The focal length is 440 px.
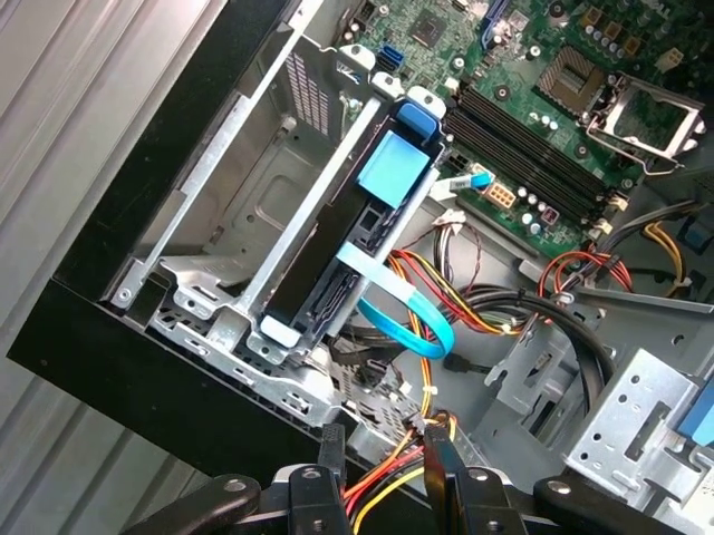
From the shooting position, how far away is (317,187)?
0.610 ft

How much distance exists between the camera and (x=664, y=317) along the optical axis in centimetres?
23.4

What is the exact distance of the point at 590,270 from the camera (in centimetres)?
32.1

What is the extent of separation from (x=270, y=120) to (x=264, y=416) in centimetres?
20.4

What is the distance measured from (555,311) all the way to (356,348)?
12.9cm

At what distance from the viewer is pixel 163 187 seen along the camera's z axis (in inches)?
6.40

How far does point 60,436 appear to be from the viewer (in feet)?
1.111

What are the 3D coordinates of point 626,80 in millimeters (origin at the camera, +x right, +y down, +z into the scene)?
(200, -143, 324)

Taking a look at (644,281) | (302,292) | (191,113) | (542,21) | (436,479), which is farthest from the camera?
(644,281)

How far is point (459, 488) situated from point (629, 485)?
5.47 inches

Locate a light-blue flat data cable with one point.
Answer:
[436,331]

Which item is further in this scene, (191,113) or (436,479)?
(191,113)

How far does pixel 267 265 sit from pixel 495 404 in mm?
232

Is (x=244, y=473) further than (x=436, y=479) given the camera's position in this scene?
Yes

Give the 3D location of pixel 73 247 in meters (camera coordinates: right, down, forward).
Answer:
(-0.105, -0.009, 0.162)

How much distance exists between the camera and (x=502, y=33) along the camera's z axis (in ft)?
1.059

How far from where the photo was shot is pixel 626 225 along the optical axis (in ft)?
1.098

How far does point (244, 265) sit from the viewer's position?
32.8 centimetres

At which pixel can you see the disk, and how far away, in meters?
[330, 260], 0.188 meters
